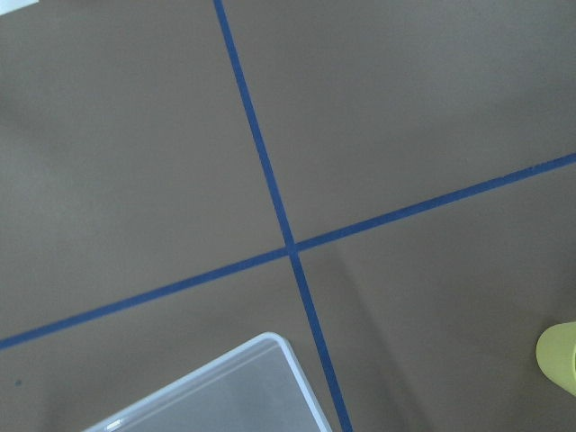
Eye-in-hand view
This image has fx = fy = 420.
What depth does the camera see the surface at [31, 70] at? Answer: 54.4 cm
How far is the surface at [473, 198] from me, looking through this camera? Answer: 45.1 cm
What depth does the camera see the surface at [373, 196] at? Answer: 46.4 cm
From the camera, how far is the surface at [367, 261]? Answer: 44.7 cm
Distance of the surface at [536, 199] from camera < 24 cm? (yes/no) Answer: no
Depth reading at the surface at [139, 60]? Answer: 53.9 cm
